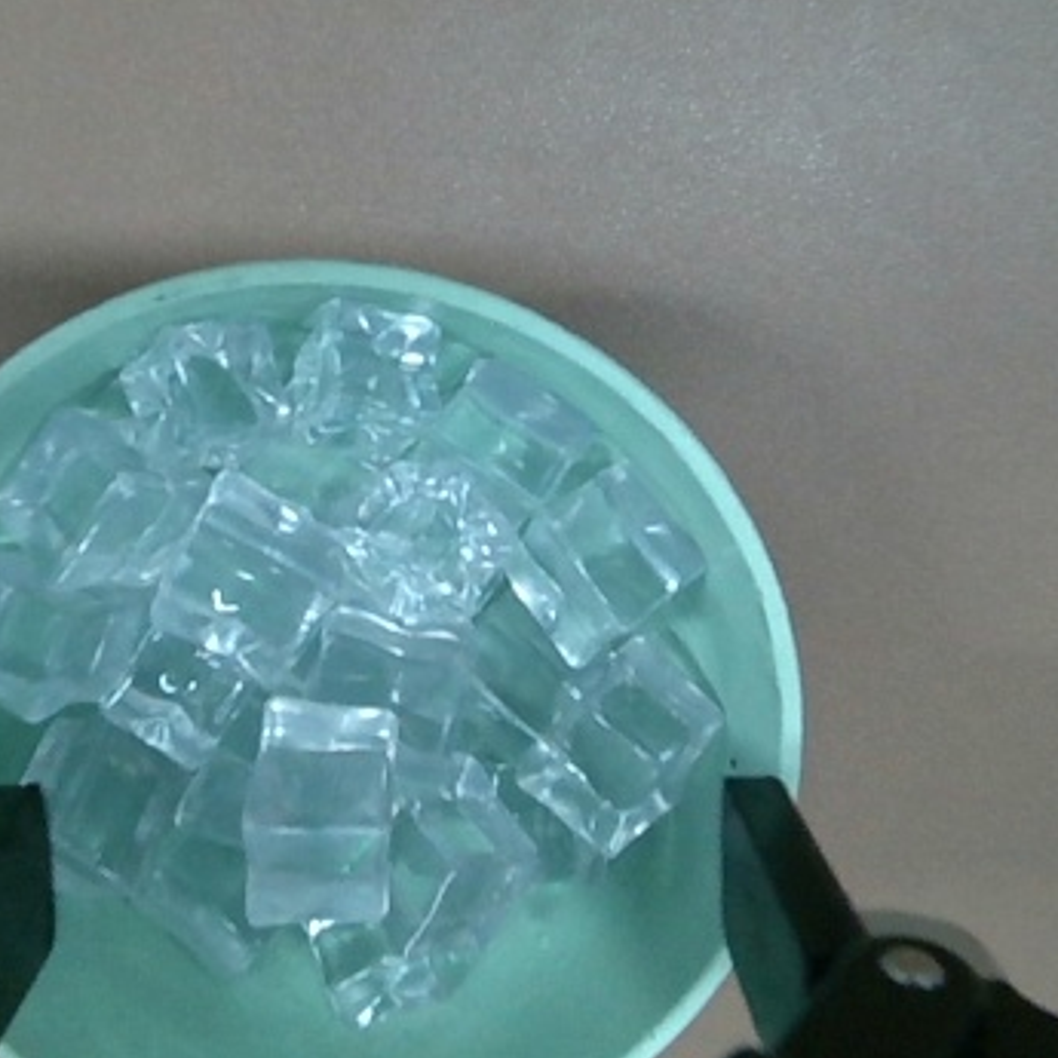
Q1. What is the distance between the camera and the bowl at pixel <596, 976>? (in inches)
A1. Its depth is about 7.0 inches.

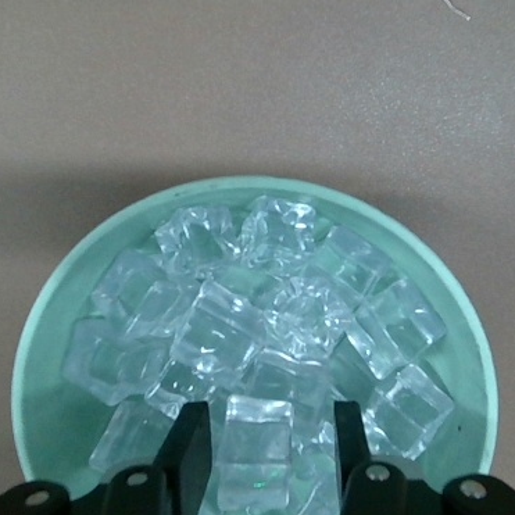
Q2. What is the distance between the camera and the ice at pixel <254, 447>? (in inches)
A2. Its depth is about 6.5 inches.

